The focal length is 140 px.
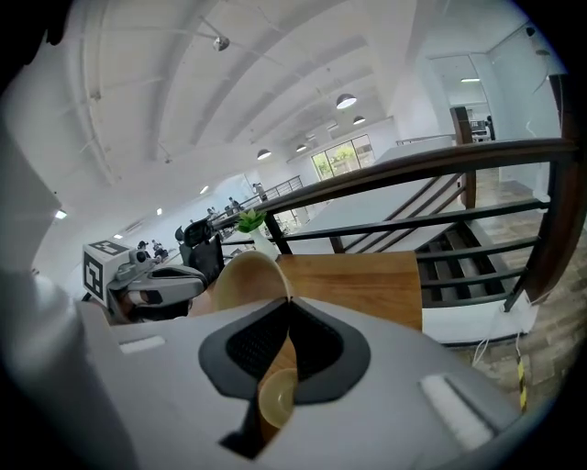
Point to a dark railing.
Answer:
[459,162]

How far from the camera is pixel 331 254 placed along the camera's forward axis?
59.4 cm

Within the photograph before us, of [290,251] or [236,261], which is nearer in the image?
[236,261]

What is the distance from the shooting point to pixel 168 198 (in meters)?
4.125

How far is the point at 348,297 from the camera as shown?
0.366 meters

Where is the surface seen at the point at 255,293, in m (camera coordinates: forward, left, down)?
(0.155, 0.041, 0.075)

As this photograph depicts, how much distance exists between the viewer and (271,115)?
4.135 m

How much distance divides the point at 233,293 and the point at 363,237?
90.41 inches

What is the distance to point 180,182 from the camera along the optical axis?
4.207 meters

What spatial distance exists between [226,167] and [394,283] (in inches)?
249.64

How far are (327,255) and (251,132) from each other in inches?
235.94

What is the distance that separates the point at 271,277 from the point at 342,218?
2.241 m

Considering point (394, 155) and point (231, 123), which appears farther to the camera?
point (231, 123)

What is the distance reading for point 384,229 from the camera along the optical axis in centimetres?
50.3

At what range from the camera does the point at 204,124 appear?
320.6cm

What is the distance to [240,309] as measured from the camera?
0.277ft

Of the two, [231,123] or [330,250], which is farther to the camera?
[231,123]

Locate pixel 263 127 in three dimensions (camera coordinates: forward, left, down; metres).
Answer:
(4.696, 1.035, -4.044)
